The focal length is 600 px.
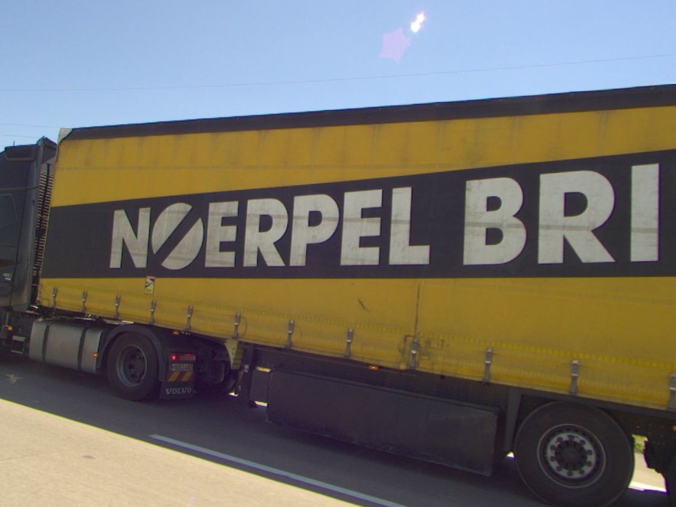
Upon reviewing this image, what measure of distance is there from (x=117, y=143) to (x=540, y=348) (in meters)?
6.61

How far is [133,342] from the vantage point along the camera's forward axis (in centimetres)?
836

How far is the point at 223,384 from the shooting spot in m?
7.80

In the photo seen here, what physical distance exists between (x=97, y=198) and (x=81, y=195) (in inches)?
38.6

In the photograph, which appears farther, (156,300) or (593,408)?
(156,300)

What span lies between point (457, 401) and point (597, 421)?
4.63 feet

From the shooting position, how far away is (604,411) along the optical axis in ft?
20.6

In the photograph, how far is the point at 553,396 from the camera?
628 centimetres

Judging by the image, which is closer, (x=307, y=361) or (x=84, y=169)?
(x=307, y=361)

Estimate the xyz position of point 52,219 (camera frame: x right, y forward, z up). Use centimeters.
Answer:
(-472, 947, 57)

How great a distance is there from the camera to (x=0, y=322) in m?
9.65

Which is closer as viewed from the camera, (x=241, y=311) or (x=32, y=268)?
(x=241, y=311)

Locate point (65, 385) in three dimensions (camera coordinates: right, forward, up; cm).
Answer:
(-427, 880, -196)

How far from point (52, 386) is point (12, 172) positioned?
394cm

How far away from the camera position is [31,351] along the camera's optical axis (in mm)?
9187

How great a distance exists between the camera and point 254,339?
7.45 m

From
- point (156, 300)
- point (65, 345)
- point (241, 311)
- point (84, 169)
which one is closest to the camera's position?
point (241, 311)

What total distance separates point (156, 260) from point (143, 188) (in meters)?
1.10

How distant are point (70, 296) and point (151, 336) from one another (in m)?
1.62

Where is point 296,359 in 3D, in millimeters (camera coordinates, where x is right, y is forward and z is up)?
(-538, 7572, -1310)

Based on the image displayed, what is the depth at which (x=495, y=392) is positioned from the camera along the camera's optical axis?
22.0 ft

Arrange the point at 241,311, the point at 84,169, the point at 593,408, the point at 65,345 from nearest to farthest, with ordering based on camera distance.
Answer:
the point at 593,408
the point at 241,311
the point at 65,345
the point at 84,169

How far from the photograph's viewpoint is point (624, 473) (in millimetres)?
5747
